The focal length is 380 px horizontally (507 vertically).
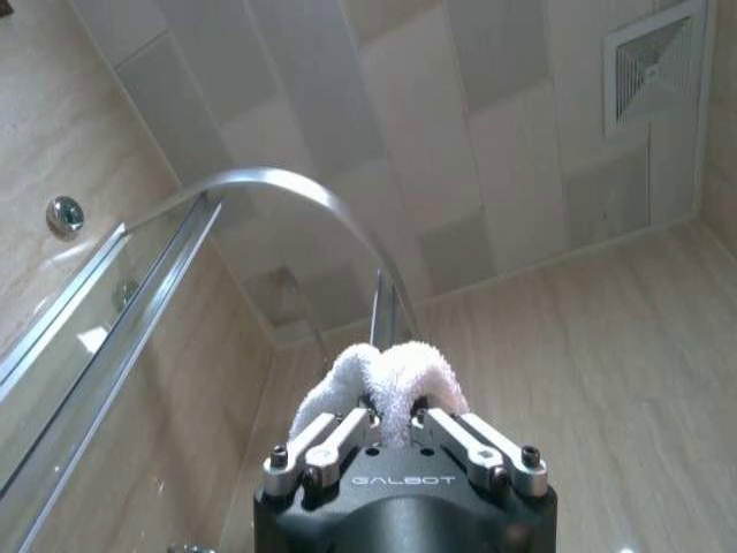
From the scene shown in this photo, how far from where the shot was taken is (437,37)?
1253 mm

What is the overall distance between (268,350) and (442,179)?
42.19 inches

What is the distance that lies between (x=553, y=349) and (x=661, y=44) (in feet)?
2.704

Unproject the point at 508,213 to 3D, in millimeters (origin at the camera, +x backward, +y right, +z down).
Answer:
(-1522, 558, -207)

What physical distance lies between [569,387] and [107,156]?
1740 millimetres

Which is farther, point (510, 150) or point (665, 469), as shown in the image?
point (510, 150)

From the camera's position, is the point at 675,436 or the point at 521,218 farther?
the point at 521,218

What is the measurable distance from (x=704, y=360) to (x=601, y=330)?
281mm

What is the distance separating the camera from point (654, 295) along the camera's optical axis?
52.93 inches

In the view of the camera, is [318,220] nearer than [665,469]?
No

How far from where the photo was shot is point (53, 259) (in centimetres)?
111.6

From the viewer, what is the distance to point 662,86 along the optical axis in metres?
1.264

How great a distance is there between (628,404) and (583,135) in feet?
2.343

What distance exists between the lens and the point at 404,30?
1.252 metres

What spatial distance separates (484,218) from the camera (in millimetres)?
1542

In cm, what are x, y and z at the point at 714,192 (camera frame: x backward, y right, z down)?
(-134.1, 123.1, -23.7)

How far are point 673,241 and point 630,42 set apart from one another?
24.08 inches

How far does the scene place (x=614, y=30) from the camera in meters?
1.200

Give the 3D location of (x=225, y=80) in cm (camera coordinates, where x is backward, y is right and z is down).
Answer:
(-138.7, -54.1, -55.9)

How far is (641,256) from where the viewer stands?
1.456 metres

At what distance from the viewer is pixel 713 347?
116.5cm
